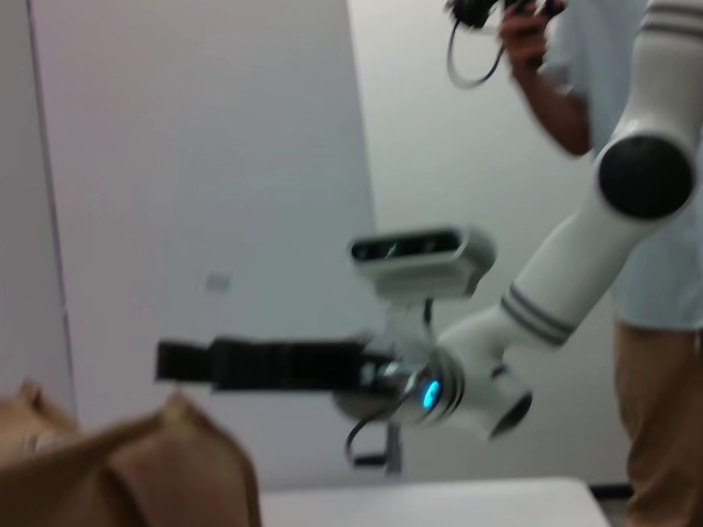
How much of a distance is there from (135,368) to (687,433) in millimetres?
834

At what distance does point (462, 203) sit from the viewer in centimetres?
243.6

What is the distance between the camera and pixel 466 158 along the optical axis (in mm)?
2426

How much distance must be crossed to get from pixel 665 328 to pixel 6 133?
0.939 metres

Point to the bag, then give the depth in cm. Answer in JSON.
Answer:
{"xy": [122, 481], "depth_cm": 26.3}

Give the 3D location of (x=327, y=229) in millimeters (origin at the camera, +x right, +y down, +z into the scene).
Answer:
(-29, -42, 873)

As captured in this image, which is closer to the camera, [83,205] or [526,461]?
[83,205]

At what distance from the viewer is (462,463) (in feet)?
8.364

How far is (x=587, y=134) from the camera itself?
3.698ft

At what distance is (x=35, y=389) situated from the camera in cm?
35.4

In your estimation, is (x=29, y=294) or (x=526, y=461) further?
(x=526, y=461)

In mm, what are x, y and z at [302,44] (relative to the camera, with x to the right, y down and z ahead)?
(-60, -265, 861)

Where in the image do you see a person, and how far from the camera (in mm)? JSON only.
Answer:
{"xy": [668, 272], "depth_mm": 1057}

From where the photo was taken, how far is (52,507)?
241mm

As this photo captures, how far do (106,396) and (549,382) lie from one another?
1962 millimetres

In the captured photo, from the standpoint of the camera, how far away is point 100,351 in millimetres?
883

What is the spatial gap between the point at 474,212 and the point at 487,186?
0.097m

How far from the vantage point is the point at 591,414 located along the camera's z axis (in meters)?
2.557

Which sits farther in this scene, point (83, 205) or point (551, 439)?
point (551, 439)
